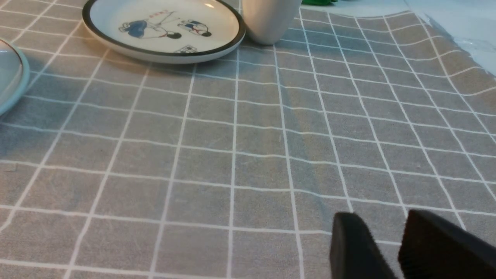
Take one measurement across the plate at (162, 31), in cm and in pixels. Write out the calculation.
Physical span ≈ 17.6 cm
Edges: (89, 31), (245, 31)
Apparent span = 245 - 89 = 156 px
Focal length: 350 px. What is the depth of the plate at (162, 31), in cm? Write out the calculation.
Depth = focal length * physical span / apparent span = 350 * 17.6 / 156 = 39.5 cm
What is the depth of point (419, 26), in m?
0.571
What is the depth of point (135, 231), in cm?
24.0
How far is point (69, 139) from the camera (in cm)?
29.0
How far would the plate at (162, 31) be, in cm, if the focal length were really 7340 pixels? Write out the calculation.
Depth = focal length * physical span / apparent span = 7340 * 17.6 / 156 = 828.1 cm
